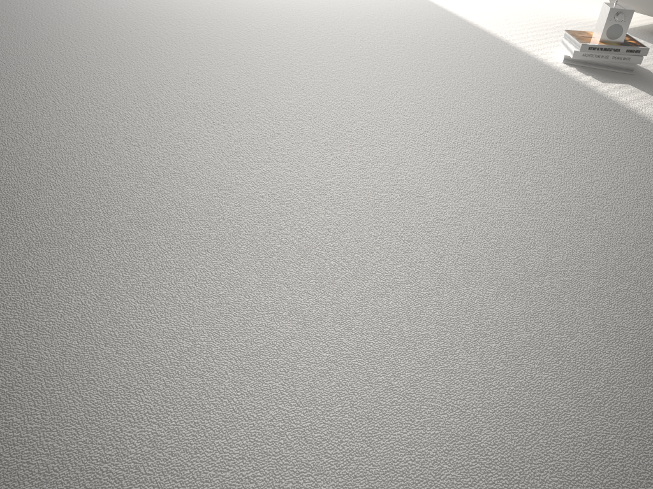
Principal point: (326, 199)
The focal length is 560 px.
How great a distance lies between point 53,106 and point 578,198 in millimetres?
1435

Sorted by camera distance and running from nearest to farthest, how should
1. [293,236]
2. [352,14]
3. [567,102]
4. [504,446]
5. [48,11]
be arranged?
[504,446] < [293,236] < [567,102] < [48,11] < [352,14]

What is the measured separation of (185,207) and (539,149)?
98 cm

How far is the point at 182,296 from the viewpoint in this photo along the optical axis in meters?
0.99

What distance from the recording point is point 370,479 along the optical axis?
0.73 meters

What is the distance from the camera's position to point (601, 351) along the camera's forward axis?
950mm

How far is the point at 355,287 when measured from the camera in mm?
1044

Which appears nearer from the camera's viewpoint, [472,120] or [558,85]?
[472,120]

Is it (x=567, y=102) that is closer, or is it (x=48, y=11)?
(x=567, y=102)

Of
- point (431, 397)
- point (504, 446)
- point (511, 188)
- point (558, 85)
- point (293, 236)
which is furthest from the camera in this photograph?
point (558, 85)

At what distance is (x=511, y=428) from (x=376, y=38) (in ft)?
6.07

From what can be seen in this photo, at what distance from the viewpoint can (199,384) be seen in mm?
840

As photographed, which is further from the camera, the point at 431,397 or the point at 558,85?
the point at 558,85

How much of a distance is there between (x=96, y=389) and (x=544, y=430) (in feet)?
2.14

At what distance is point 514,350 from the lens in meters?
0.94

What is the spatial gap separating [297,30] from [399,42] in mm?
432

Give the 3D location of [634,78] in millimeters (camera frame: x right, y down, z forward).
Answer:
(1172, -460, 2143)

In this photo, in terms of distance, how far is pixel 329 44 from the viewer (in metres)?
2.25

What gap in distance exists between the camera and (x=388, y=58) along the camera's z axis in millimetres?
2151

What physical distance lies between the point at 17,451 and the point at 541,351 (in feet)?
2.60

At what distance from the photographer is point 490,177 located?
1428mm

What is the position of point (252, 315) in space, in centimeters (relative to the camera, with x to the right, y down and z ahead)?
(-13, 20, 97)

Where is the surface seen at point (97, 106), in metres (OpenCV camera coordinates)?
(-0.66, -0.27, 1.63)
